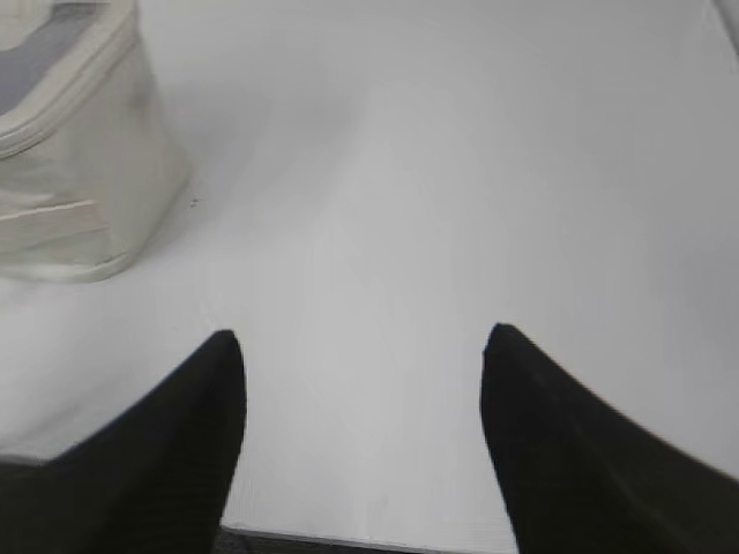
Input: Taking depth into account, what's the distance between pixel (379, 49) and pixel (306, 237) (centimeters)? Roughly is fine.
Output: The distance is about 23cm.
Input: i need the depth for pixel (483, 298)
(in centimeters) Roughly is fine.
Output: 38cm, roughly.
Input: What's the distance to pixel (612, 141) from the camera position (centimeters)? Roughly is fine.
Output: Approximately 47cm.
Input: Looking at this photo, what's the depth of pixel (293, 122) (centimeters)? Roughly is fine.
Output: Somewhere near 48cm.
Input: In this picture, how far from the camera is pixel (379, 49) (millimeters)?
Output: Close to 541mm.
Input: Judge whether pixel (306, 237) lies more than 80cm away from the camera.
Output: No.
